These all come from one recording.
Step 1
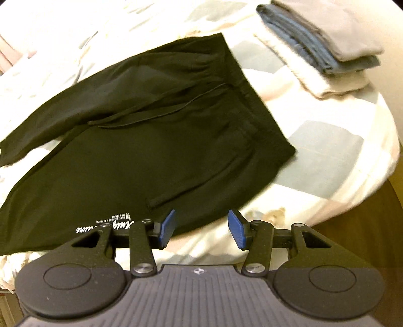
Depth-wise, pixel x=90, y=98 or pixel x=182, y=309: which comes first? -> Pixel x=182, y=309
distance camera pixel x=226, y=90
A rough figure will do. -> Roughly 30 centimeters
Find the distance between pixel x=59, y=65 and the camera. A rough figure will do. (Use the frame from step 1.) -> Roughly 51 centimeters
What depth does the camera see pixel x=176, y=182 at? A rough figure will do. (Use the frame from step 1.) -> Roughly 26 centimeters
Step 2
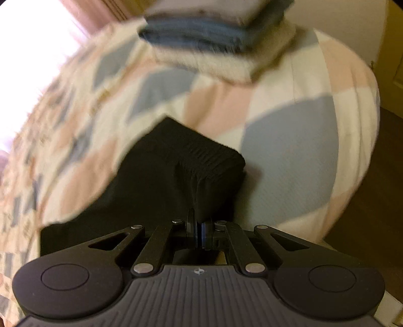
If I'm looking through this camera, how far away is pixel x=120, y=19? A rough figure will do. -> Roughly 128 centimeters
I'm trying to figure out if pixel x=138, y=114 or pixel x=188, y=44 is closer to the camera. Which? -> Pixel x=188, y=44
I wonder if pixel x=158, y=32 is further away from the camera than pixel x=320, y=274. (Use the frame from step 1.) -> Yes
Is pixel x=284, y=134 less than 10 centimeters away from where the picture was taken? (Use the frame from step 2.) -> No
